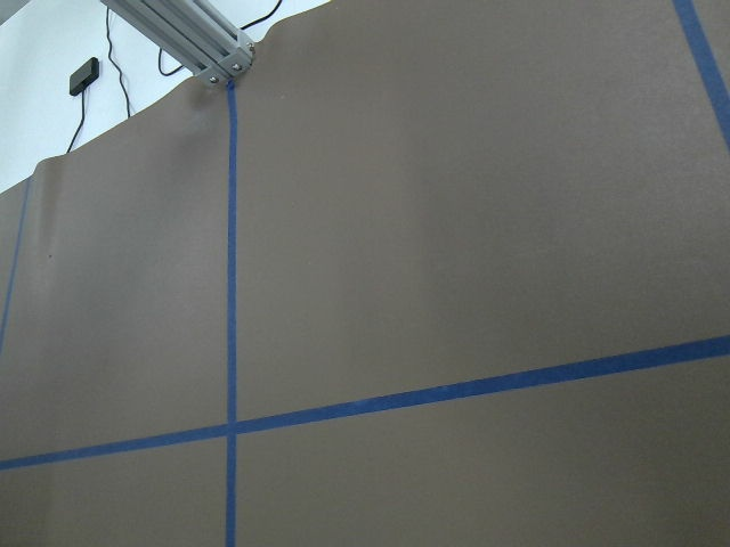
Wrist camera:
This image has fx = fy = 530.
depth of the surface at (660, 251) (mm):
313
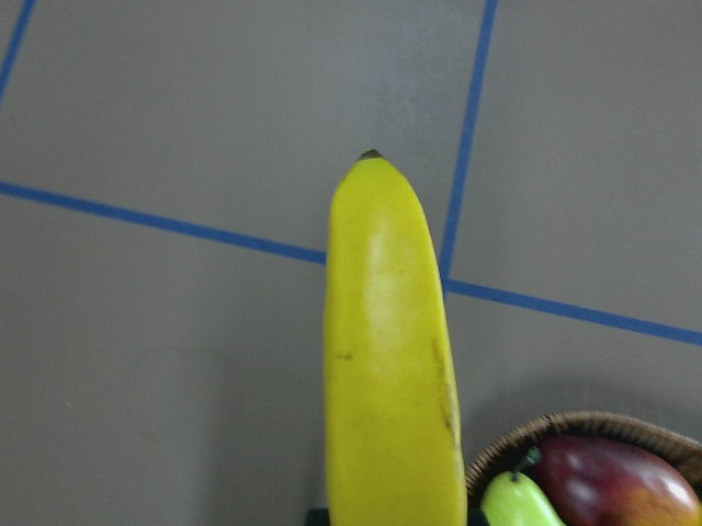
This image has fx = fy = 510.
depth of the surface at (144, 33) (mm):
462
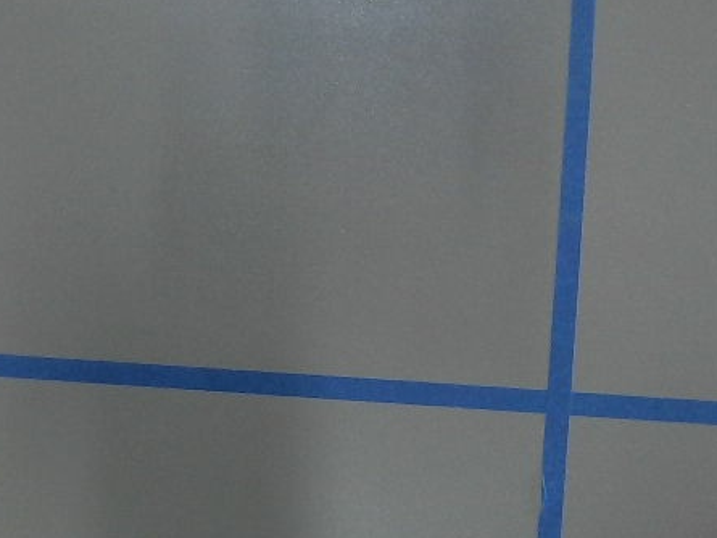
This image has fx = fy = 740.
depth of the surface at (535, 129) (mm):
330
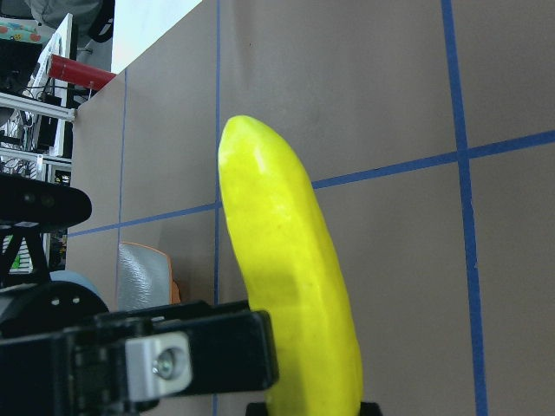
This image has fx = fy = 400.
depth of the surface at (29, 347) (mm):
106
